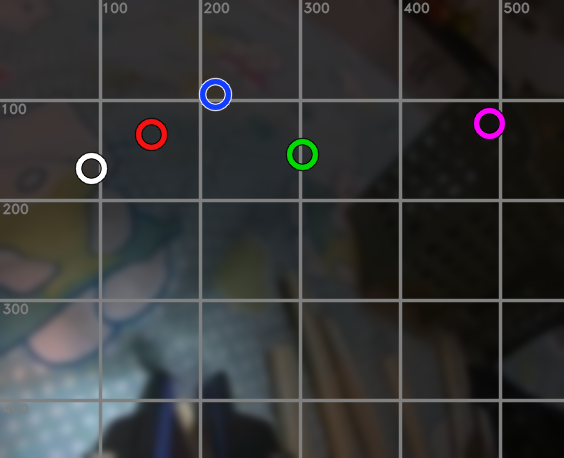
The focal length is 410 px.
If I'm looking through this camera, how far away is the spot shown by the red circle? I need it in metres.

0.174 meters.

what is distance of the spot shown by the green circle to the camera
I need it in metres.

0.255 meters.

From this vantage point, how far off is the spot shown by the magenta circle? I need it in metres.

0.183 meters.

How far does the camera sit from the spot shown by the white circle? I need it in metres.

0.135 meters.

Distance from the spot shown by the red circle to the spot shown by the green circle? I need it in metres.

0.107 meters.

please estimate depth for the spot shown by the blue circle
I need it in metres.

0.234 meters.

